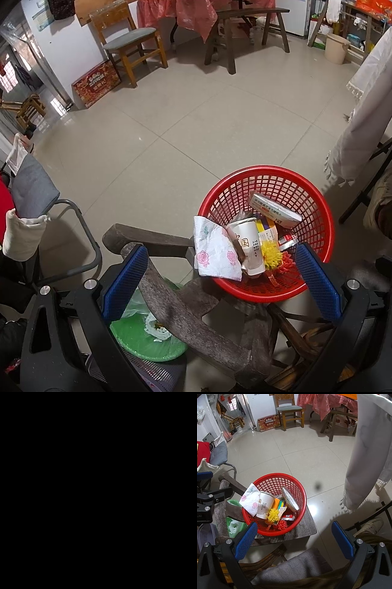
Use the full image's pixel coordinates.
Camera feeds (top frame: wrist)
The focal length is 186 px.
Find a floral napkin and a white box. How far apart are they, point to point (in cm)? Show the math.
Floral napkin: at (216, 250), depth ≈ 25.2 cm
White box: at (274, 209), depth ≈ 31.8 cm
Offset in the image plane ≈ 11.3 cm
Depth offset = 31.8 − 25.2 = 6.6 cm
Total distance = √(offset in the image plane² + depth offset²) = √(11.3² + 6.6²) = 13.1 cm
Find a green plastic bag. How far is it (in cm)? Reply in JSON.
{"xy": [149, 331], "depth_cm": 38.8}
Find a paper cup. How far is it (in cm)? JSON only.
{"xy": [247, 243], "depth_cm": 26.5}
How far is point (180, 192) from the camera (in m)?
0.795
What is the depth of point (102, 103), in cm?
122.9
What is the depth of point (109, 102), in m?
1.207
